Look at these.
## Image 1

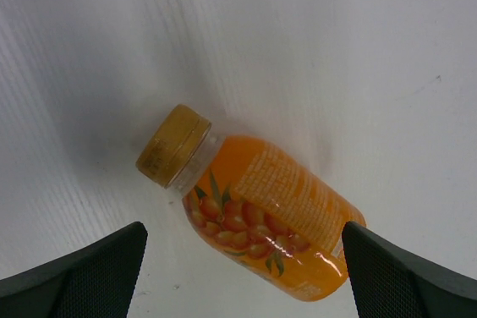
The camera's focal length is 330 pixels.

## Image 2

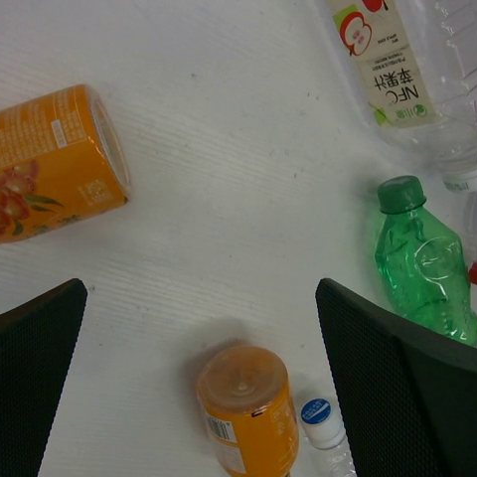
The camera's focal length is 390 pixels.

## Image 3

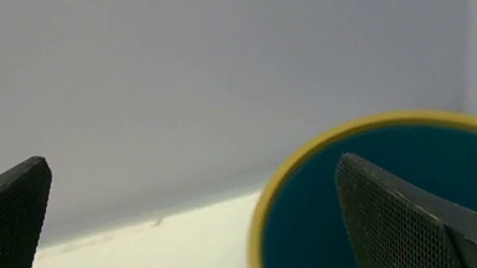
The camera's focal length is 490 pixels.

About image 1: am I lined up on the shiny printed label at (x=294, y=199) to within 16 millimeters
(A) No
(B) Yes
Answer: (A)
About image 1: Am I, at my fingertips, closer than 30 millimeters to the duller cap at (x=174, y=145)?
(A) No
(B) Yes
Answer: (A)
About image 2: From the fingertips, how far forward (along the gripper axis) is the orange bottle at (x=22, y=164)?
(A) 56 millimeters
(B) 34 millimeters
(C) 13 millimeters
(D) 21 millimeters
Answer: (A)
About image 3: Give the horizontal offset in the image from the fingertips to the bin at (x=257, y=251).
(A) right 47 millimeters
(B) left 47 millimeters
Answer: (A)
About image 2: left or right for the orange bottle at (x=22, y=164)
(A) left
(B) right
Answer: (A)
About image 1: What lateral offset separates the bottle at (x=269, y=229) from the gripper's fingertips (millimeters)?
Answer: Right 14 millimeters
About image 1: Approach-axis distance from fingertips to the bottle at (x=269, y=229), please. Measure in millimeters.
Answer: 7 millimeters
